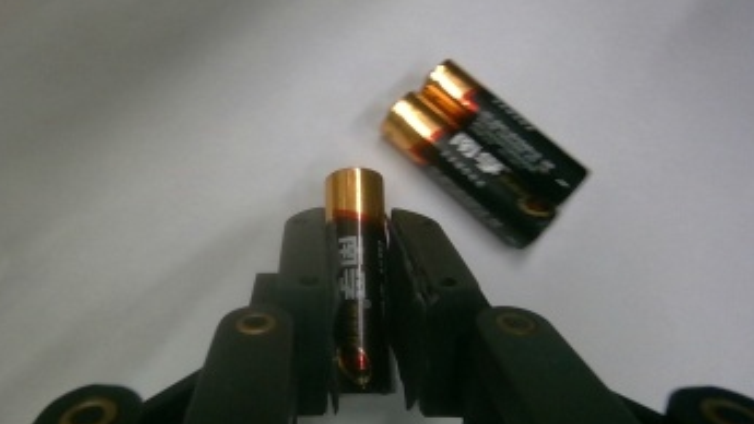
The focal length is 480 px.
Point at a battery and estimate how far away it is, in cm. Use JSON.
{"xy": [355, 276], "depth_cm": 9.2}
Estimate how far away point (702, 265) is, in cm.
13.6
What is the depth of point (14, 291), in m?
0.104
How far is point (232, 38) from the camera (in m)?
0.140
